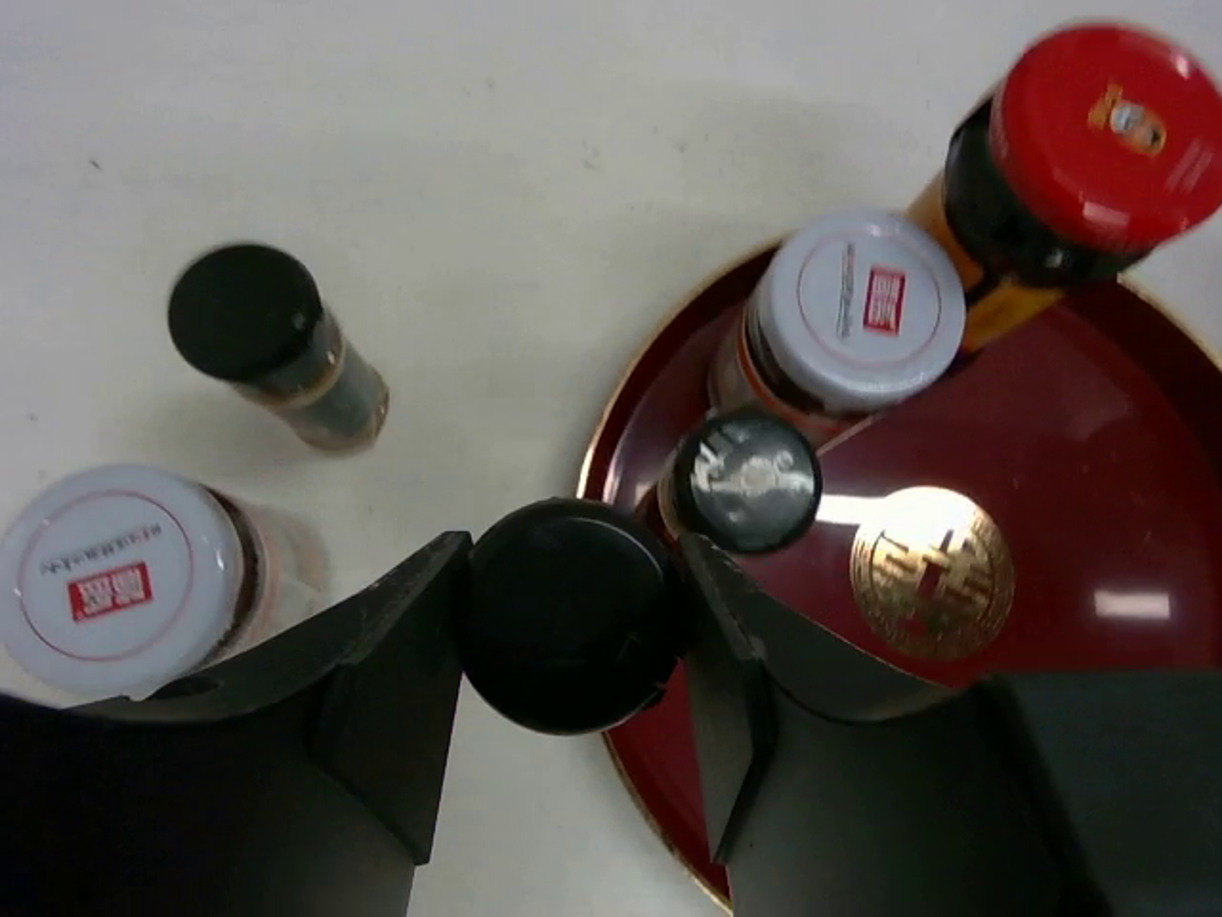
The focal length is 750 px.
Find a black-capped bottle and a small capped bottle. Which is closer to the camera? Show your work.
Black-capped bottle: at (569, 640), depth ≈ 12.7 cm
Small capped bottle: at (749, 480), depth ≈ 19.9 cm
Compare the depths: 12.7 < 19.9
Answer: black-capped bottle
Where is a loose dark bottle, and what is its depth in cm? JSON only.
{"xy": [249, 316], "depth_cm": 20.2}
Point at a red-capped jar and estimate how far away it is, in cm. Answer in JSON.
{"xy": [1108, 134], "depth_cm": 19.4}
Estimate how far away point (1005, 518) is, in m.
0.31
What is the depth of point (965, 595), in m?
0.30
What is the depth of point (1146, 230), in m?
0.19
